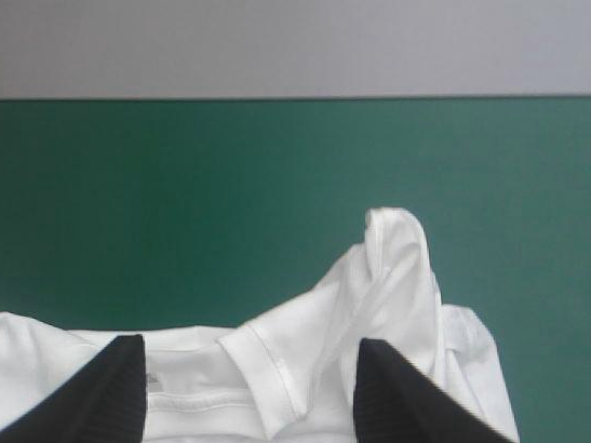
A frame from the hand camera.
Question: Operator question: how far should I jog the arm left/right and up/down to center on the collar at (268, 388) in mm?
Answer: Right 12 mm / down 122 mm

Question: Moving forward 390 mm along where it's aimed, does the hand stay short of the collar at (268, 388)?
Answer: No

